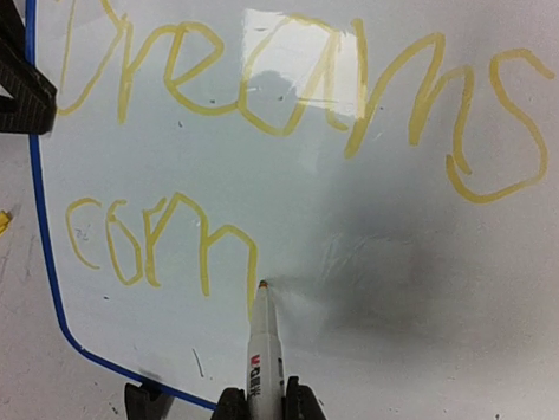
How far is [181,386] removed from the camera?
7.50 inches

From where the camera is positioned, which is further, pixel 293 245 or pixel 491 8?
pixel 293 245

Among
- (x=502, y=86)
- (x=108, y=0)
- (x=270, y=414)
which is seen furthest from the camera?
(x=108, y=0)

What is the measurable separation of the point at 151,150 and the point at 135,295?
0.232ft

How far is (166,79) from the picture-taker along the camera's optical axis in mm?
131

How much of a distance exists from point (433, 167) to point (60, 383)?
24.7 cm

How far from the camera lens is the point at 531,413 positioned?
0.14 meters

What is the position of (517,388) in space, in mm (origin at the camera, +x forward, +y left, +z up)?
(142, -101, -76)

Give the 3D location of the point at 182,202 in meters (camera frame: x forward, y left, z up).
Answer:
(0.149, 0.036, 0.003)

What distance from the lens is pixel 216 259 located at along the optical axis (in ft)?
0.51

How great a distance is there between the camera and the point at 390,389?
0.517 feet

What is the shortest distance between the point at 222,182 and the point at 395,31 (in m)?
0.08

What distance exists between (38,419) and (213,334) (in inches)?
6.07

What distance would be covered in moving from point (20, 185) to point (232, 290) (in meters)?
0.27

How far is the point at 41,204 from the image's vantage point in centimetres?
17.1

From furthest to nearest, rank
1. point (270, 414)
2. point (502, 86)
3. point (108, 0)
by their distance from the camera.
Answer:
1. point (108, 0)
2. point (502, 86)
3. point (270, 414)

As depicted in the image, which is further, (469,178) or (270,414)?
(469,178)

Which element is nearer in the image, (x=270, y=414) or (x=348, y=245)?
(x=270, y=414)

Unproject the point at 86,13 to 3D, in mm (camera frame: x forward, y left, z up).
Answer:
(129, 72, 74)

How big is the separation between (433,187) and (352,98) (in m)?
0.04

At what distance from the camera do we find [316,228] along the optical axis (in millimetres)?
139

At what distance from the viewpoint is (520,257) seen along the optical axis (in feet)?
0.40

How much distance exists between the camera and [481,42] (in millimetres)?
101
